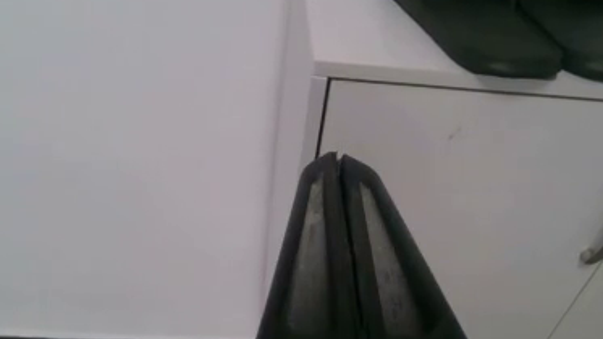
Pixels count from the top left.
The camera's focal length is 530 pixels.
Which one is less deep in the scene, the point at x=476, y=228 or the point at x=94, y=147?

point at x=476, y=228

Pick the nearer of the point at x=199, y=26 and the point at x=210, y=239.

point at x=199, y=26

Figure out whether the point at x=446, y=112 or the point at x=71, y=31 is nearer the camera.

point at x=446, y=112

i need the depth for the point at x=508, y=4
Measure in cm. Digits only.

34.7

Roughly how far is the point at x=71, y=31 from the point at x=94, y=147 in the actual scene? Measure in cm. Digits only.

13.6

